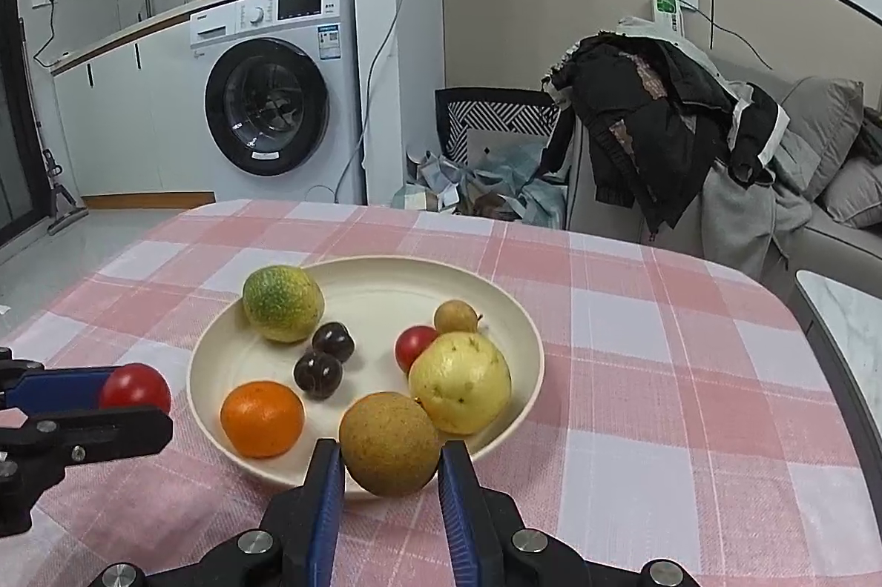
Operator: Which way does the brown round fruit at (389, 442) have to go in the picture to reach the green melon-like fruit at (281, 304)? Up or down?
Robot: up
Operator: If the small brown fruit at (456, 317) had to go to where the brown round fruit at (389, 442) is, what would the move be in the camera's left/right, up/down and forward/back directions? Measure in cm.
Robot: left: 4 cm, then down: 4 cm, then back: 16 cm
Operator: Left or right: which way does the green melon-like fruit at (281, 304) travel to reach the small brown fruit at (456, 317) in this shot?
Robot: right
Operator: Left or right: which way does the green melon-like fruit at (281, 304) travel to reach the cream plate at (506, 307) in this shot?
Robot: right
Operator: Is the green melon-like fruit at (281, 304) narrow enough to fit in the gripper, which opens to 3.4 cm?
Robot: no
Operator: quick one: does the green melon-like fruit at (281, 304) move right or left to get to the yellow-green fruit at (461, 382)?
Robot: right
